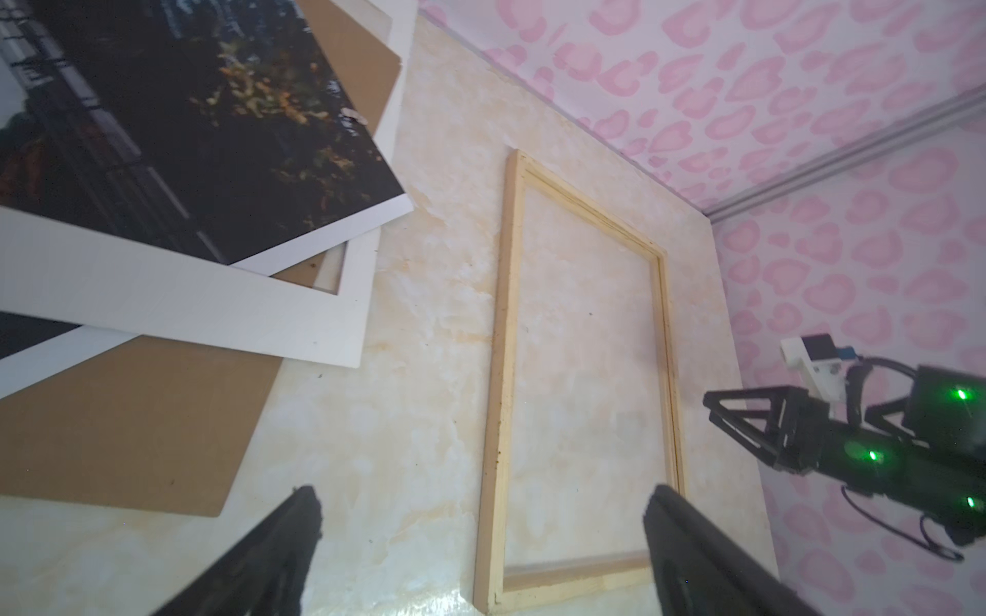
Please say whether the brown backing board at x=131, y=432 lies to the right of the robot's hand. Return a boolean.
false
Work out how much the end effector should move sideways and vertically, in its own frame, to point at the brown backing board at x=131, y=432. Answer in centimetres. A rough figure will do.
left 19 centimetres, then down 6 centimetres
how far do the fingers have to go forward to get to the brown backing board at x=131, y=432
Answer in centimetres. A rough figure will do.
approximately 8 centimetres
